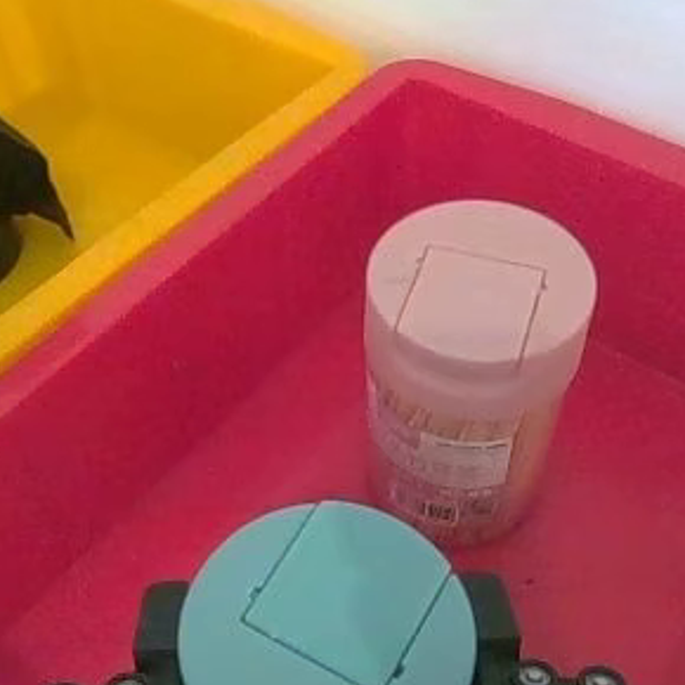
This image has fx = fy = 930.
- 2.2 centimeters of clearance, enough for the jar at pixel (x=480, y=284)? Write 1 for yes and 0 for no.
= 0
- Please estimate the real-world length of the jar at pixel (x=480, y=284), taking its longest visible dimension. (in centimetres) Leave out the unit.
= 8.7
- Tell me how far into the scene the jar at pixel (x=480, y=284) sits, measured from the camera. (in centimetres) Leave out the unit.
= 19.9
